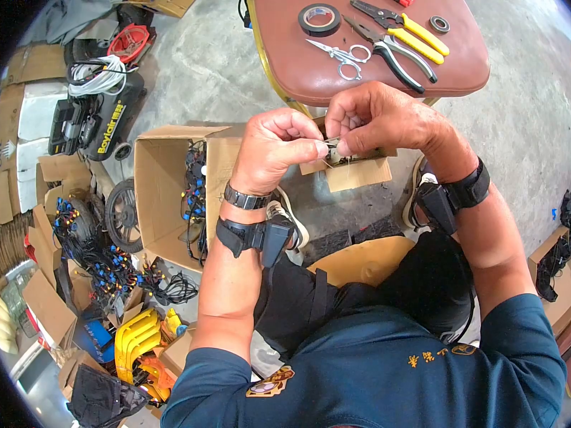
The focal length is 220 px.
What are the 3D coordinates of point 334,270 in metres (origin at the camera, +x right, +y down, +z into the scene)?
(0.120, 0.141, 0.521)

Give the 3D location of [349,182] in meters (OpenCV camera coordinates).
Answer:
(0.186, -0.095, 0.623)

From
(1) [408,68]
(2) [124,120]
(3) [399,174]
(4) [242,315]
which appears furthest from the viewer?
(2) [124,120]

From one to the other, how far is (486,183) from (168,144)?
895mm

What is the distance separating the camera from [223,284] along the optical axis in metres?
0.288

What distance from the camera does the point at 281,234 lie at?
272mm

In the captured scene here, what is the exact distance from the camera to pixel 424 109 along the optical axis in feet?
0.558

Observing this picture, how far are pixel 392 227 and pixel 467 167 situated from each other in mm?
476

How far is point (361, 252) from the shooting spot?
1.661 ft

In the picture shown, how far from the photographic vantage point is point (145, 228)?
0.691m

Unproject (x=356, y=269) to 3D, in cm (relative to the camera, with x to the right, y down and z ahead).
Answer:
(16.9, 13.3, 49.6)

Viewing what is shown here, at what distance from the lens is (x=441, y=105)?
21.92 inches

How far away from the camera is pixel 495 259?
0.567ft

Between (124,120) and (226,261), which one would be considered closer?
(226,261)

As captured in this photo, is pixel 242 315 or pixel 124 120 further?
pixel 124 120

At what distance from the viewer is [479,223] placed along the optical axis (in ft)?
0.595

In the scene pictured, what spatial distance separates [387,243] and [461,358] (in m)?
0.372

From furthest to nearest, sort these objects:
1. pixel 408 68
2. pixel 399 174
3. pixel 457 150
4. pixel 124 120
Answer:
pixel 124 120, pixel 399 174, pixel 408 68, pixel 457 150

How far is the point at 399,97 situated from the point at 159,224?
86.2 centimetres

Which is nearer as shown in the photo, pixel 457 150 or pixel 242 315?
pixel 457 150

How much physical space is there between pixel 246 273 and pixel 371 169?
0.485 m

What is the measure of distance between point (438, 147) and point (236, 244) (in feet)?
0.844

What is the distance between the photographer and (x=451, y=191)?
0.200 metres
